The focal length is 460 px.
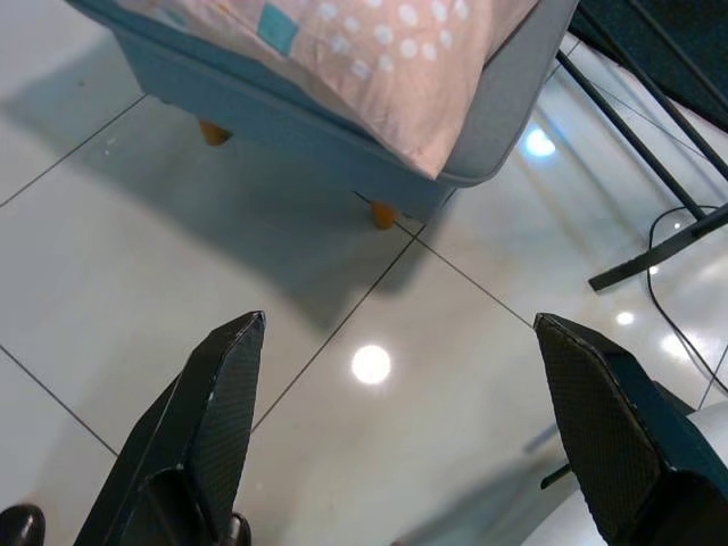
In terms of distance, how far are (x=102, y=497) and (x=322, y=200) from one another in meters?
0.850

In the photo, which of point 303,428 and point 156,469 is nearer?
point 156,469

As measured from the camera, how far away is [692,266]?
94.9 centimetres

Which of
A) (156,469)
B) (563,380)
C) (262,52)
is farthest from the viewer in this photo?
(262,52)

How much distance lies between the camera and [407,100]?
0.400 metres

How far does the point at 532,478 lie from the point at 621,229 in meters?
0.531

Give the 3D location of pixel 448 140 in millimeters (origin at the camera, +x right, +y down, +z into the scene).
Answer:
(80, -116, 432)

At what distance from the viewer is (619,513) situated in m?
0.077

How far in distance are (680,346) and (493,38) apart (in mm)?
717

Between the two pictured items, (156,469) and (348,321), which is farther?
(348,321)

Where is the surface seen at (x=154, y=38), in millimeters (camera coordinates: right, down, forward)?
(-259, -281, 575)

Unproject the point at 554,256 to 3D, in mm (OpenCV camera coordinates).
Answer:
(377, -17, 913)

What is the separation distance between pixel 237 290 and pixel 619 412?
800 mm

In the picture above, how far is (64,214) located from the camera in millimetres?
846

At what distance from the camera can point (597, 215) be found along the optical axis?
961mm

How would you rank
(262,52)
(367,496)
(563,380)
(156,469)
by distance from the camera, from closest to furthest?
(156,469) < (563,380) < (262,52) < (367,496)

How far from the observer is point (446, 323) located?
2.766 feet

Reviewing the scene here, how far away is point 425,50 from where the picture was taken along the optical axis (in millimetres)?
396

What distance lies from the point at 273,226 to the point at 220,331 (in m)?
0.792

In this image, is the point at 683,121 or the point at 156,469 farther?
the point at 683,121

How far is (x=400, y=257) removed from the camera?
0.876m

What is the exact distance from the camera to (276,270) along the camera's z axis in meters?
0.848

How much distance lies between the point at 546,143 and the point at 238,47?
2.542 ft
